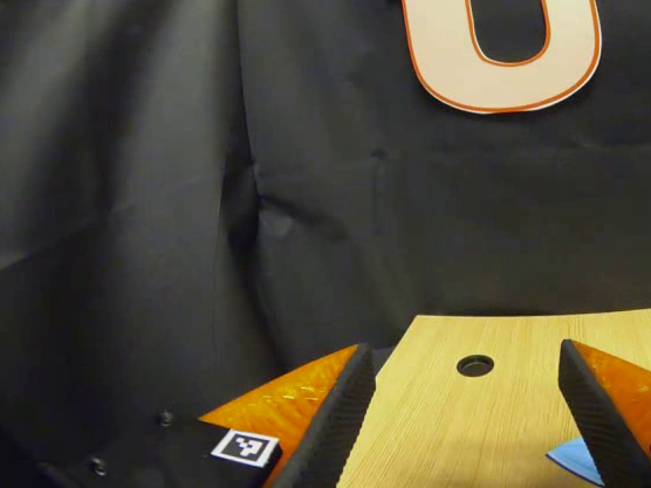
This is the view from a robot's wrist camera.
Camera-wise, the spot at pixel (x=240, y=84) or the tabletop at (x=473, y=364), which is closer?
tabletop at (x=473, y=364)
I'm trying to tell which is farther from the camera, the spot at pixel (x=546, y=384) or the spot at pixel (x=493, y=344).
spot at pixel (x=493, y=344)
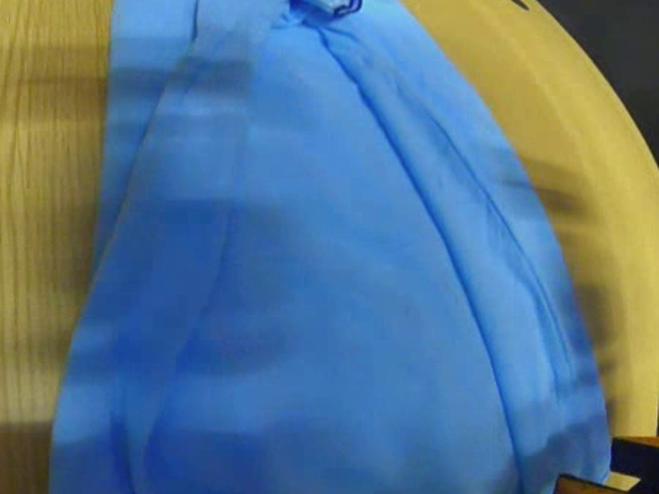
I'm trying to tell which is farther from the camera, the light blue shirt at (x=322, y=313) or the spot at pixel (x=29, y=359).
light blue shirt at (x=322, y=313)
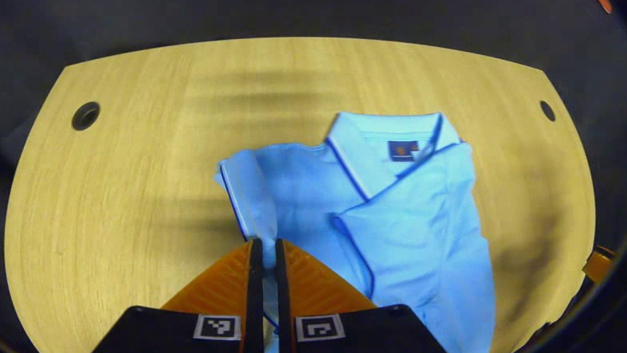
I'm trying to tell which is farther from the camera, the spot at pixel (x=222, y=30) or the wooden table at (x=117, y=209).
spot at pixel (x=222, y=30)
